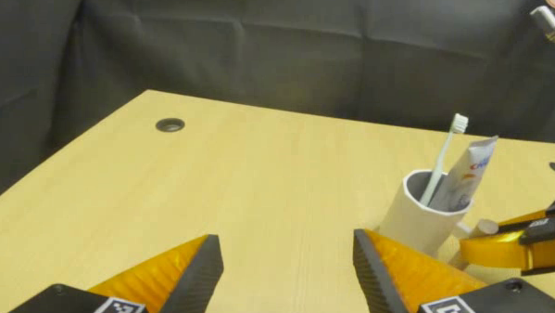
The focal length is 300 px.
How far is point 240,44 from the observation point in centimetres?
66.7

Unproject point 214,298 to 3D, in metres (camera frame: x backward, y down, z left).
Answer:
(-0.270, 0.169, 0.065)

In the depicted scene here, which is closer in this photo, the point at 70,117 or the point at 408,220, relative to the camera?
the point at 408,220

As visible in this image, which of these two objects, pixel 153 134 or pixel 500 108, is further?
pixel 500 108

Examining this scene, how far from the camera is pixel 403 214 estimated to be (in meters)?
0.287

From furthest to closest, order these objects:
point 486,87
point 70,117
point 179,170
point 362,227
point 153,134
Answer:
point 70,117 → point 486,87 → point 153,134 → point 179,170 → point 362,227

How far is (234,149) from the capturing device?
1.684 feet

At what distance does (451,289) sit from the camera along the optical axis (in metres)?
0.089

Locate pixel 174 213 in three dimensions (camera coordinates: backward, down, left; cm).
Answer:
(-37.0, 8.8, 13.4)

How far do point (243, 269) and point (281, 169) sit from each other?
0.211m

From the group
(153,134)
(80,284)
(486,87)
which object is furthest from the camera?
(486,87)

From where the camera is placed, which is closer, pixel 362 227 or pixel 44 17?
pixel 362 227

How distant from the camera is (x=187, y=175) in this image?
1.445 feet

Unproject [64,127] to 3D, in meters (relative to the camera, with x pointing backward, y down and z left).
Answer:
(-0.791, -0.069, 0.700)

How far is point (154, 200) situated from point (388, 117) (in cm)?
59.6

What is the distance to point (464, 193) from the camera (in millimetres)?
256

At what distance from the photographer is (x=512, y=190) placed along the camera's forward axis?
16.93 inches

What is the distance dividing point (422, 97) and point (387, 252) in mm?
671

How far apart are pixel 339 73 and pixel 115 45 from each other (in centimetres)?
63.2

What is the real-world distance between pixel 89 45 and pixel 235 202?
735 millimetres

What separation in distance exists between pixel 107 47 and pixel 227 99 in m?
0.407

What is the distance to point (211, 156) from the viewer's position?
48.8 cm

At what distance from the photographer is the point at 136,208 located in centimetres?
36.5
